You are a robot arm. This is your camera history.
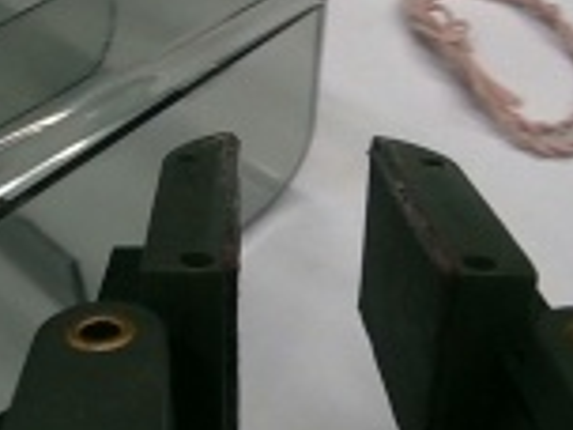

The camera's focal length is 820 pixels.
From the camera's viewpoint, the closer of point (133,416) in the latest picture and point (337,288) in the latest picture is point (133,416) in the latest picture.
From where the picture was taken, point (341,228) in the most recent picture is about seventeen centimetres away.
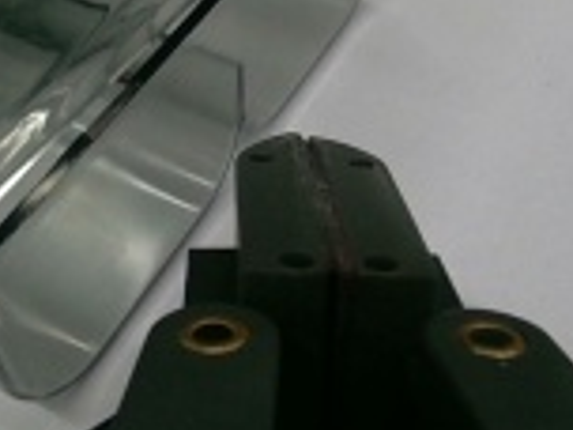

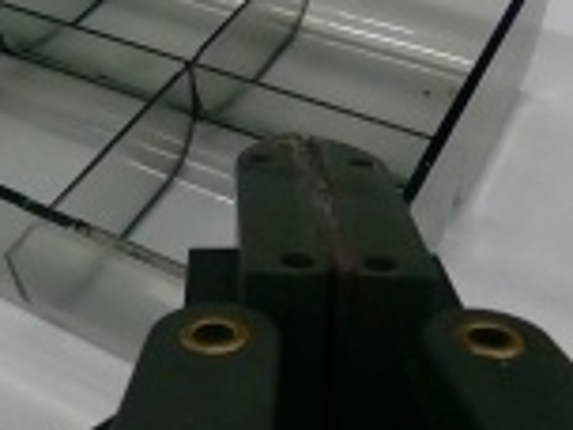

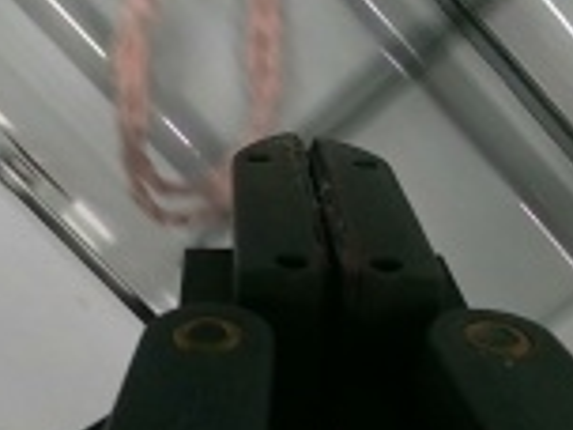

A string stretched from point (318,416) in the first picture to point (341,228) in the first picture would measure four centimetres.
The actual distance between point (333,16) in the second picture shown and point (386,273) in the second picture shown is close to ten centimetres.
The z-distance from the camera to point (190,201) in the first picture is nine centimetres.
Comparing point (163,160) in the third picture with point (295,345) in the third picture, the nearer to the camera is point (295,345) in the third picture.
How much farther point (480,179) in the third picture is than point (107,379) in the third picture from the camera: three centimetres.
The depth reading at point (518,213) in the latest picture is sixteen centimetres.
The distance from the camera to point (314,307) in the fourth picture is eight centimetres.
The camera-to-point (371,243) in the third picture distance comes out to eight centimetres.
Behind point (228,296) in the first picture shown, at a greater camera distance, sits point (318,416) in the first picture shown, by six centimetres.
